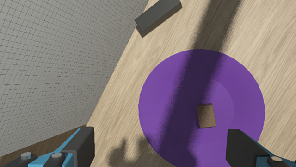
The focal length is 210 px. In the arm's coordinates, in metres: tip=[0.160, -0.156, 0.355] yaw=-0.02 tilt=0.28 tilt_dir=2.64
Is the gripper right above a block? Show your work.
Block: pixel (206, 115)
Going straight down, the gripper lands at: (188, 100)
Error right in the image ~ 0.039 m
Error up in the image ~ -0.026 m
Image right, in the arm's axes = (cos(yaw), sin(yaw)) = (cos(-0.02), sin(-0.02)) = (1.000, -0.020)
Image up, in the arm's axes = (-sin(yaw), cos(yaw)) = (0.020, 1.000)
Move = error right * image right + error up * image up = 0.039 * (1.000, -0.020) + (-0.026) * (0.020, 1.000) = (0.038, -0.027) m
New position = tip + move = (0.160, -0.156) + (0.038, -0.027) = (0.198, -0.183) m
Length of the move = sqrt(0.038**2 + (-0.027)**2) = 0.047 m
Lined up (within 0.02 m)? 0.047 >= 0.02, so no
